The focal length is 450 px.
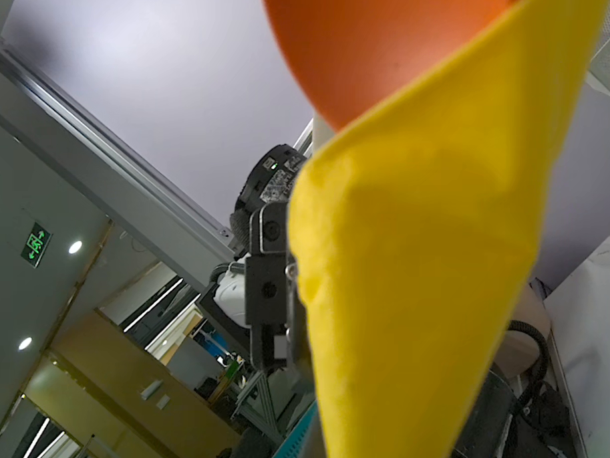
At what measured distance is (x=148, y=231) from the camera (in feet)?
3.34

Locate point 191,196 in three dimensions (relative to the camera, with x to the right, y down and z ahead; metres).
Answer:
(-0.187, -0.057, 0.805)

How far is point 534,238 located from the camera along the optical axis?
60 mm

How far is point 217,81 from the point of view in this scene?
0.71 meters

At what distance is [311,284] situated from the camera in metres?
0.07

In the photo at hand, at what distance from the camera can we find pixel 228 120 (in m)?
0.73

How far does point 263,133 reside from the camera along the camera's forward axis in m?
0.71

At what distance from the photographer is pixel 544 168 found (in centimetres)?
5.9

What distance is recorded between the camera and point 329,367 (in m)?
0.07

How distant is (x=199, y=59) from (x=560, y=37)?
28.18 inches

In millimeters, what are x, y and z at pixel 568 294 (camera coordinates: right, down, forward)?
(339, 79, 553)

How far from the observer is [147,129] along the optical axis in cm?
78.5

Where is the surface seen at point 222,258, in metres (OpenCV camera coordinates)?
(-0.131, 0.040, 0.801)
